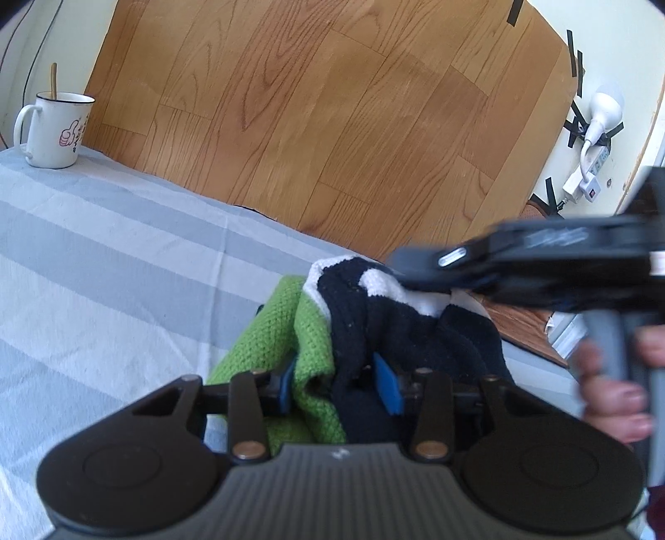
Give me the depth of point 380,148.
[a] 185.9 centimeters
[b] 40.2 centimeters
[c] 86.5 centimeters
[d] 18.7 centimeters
b
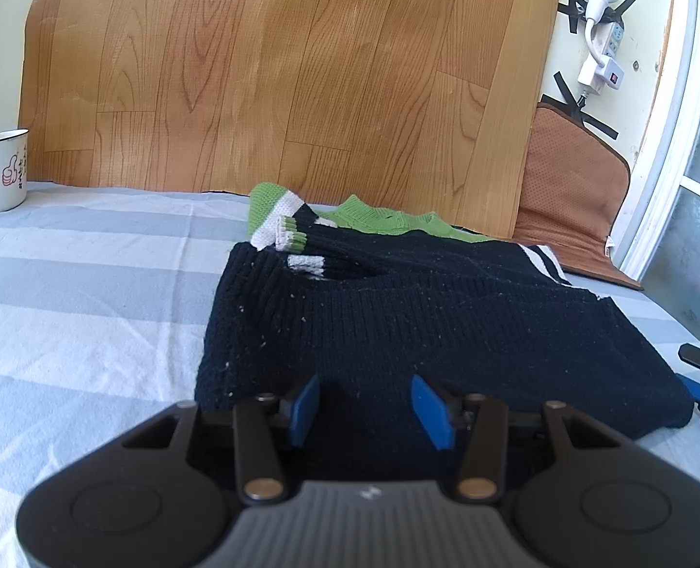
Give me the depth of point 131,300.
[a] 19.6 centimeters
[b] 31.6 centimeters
a
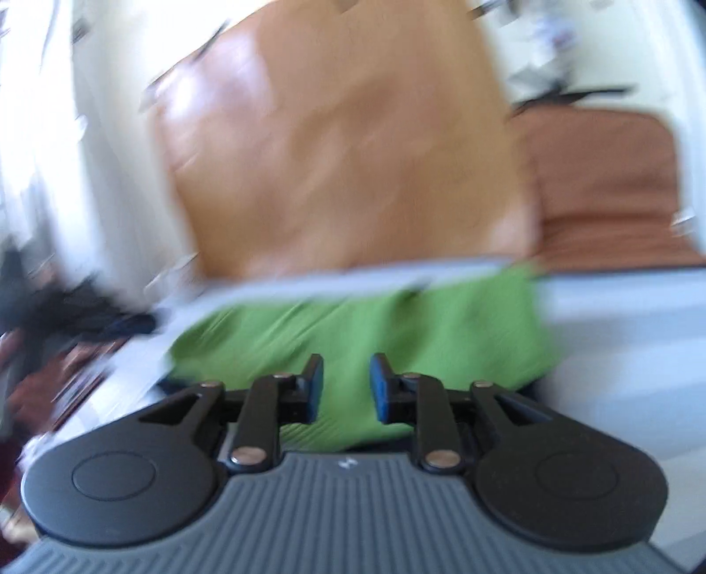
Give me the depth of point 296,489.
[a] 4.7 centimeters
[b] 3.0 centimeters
a
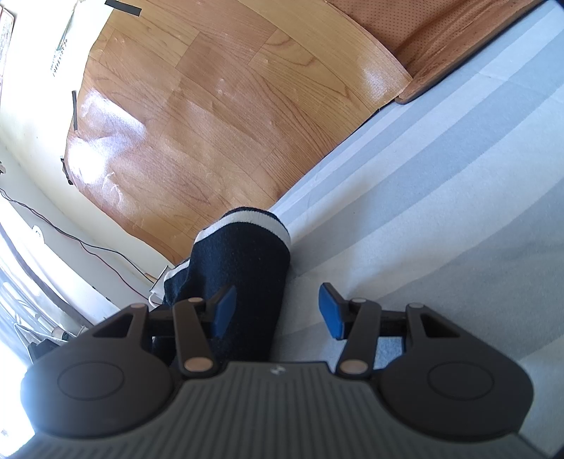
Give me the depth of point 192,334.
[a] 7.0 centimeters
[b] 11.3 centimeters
a
